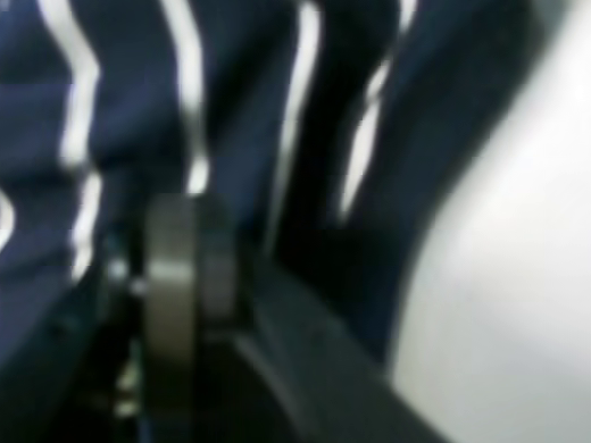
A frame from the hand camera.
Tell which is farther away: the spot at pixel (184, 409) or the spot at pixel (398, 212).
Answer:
the spot at pixel (398, 212)
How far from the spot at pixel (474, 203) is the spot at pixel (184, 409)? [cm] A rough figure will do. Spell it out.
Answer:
eight centimetres
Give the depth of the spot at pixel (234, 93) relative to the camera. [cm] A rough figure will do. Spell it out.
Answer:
fourteen centimetres
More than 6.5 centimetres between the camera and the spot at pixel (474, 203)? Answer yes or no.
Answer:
yes
